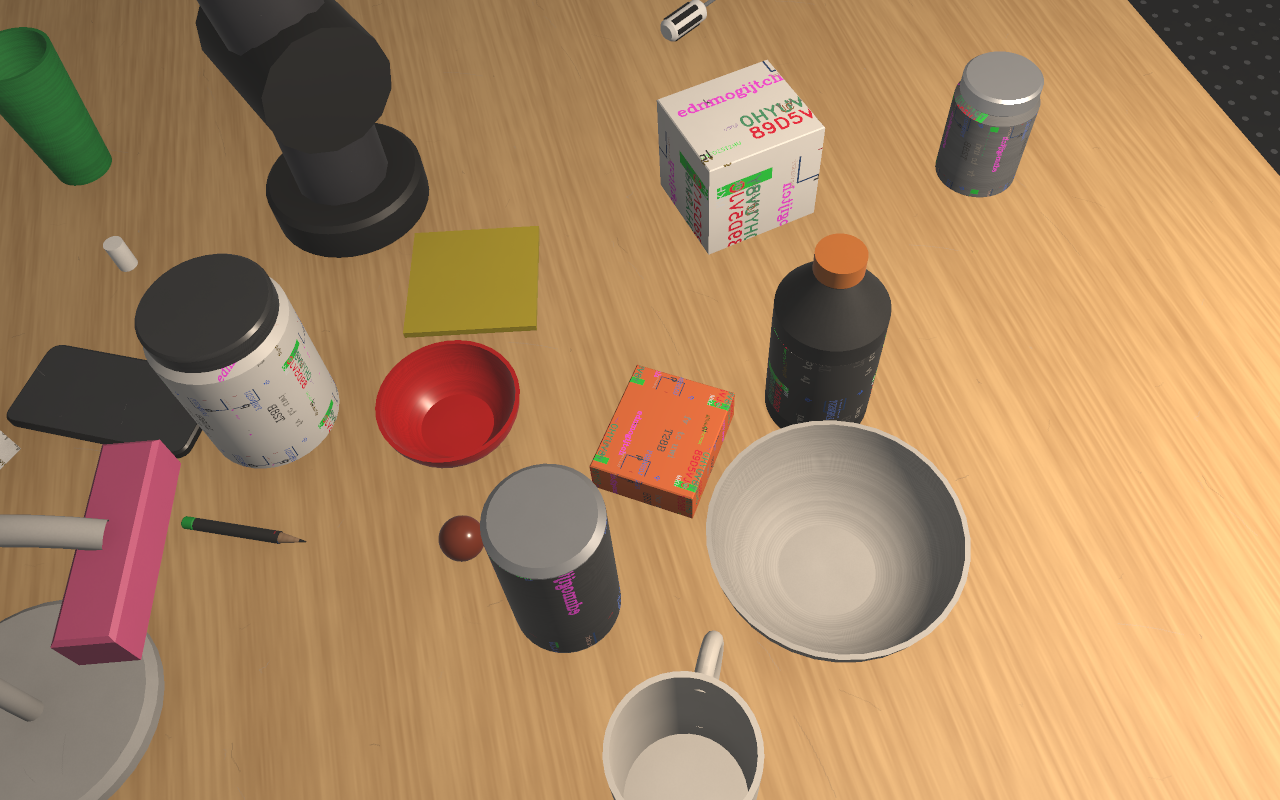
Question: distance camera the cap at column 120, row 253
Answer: 77.1 cm

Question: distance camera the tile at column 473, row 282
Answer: 75.6 cm

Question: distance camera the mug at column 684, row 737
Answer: 57.0 cm

